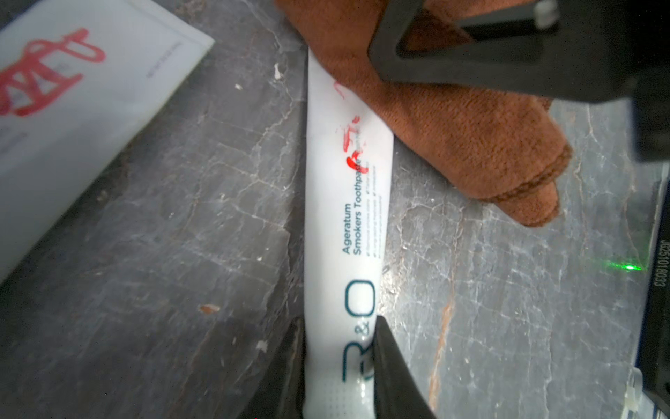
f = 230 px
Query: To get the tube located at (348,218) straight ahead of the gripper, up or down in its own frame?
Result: Up.
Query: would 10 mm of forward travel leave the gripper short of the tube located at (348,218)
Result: Yes.
